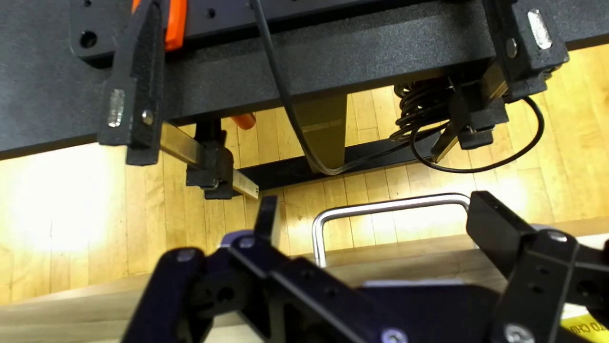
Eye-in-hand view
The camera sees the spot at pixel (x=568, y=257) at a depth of 11cm.
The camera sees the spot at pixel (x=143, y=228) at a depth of 99cm.
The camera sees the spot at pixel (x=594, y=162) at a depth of 94cm.
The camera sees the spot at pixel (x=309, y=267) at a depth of 10cm.
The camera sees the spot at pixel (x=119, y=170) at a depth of 102cm.
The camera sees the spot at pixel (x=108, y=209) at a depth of 101cm.
